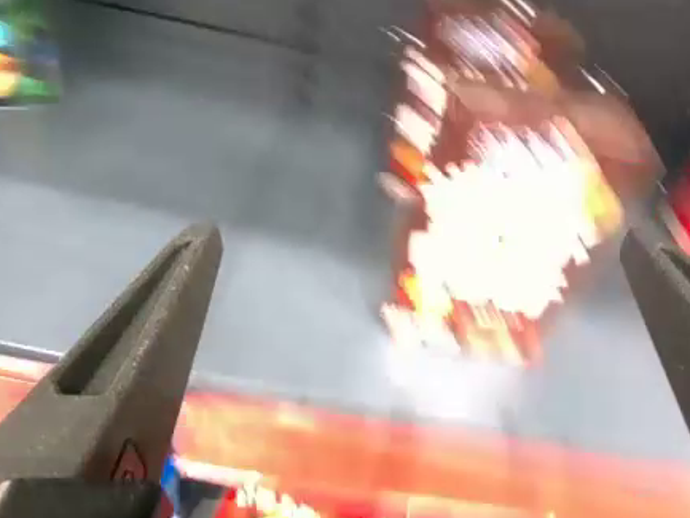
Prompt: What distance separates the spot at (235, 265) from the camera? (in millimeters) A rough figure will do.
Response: 333 millimeters

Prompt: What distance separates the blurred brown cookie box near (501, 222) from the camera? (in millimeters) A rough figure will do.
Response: 242 millimeters

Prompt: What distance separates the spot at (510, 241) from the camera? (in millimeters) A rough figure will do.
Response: 248 millimeters

